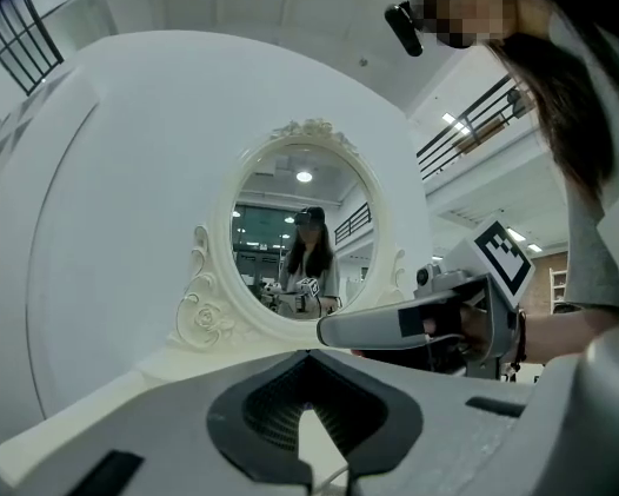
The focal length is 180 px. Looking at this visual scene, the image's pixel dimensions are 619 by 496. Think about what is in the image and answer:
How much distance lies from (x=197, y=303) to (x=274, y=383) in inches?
16.49

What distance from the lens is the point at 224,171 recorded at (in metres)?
0.477

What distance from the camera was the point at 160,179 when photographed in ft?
1.412

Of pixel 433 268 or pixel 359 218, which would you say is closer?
pixel 433 268

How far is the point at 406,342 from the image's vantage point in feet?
0.330

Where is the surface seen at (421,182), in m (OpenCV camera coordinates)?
(0.518, -0.312, 0.734)

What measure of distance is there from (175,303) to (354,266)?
0.521 metres

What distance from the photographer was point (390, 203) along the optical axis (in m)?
0.610

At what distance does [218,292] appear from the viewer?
397mm

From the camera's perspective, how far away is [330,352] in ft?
0.313

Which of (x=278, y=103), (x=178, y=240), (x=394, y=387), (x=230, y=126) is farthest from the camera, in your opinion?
(x=278, y=103)

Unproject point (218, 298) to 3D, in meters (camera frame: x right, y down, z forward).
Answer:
(-0.224, 0.122, 0.395)

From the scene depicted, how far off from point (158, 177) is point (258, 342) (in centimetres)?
56.8

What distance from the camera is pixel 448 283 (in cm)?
13.1

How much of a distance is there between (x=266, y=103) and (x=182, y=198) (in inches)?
18.91

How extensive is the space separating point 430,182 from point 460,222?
4.427 feet

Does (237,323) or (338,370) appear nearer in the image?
(338,370)

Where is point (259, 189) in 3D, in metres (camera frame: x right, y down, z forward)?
(-0.159, -0.191, 0.549)

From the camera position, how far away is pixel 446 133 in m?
2.409

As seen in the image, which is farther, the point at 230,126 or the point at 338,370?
the point at 230,126

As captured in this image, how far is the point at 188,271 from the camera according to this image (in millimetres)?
398

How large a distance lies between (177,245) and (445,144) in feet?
12.717

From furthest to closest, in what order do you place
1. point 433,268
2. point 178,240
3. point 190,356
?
point 178,240 → point 190,356 → point 433,268
